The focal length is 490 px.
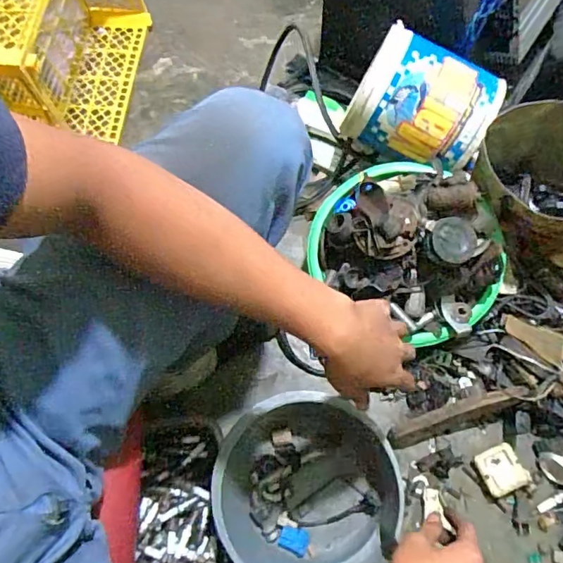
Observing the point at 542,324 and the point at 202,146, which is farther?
the point at 542,324

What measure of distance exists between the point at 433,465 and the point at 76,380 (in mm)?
518

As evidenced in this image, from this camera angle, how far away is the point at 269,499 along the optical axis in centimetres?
71.2

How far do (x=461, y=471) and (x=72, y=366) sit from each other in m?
0.561

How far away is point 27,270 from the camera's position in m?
0.445

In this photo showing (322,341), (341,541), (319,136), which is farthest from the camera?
(319,136)

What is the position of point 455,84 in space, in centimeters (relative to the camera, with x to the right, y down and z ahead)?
(24.9, -28.3, 69.2)

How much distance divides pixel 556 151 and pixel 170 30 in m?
0.791

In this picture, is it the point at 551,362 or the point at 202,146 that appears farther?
the point at 551,362

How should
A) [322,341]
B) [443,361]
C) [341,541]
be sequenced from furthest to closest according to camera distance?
[443,361], [341,541], [322,341]

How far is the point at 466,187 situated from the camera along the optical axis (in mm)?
631

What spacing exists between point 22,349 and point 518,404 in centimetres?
63.2

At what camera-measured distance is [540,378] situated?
2.317 ft

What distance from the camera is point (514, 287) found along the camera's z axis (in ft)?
2.418

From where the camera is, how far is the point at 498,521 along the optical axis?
0.704m

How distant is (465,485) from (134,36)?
997 mm

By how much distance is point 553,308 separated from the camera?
73.9cm

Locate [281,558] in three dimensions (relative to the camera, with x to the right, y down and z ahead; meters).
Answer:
(0.000, 0.372, 0.689)

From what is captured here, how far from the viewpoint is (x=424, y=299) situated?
2.210 feet

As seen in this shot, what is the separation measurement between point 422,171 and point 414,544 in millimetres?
494

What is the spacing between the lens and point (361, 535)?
26.95 inches

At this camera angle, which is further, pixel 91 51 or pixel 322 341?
pixel 91 51

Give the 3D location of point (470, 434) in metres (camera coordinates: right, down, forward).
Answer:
(0.282, 0.226, 0.751)
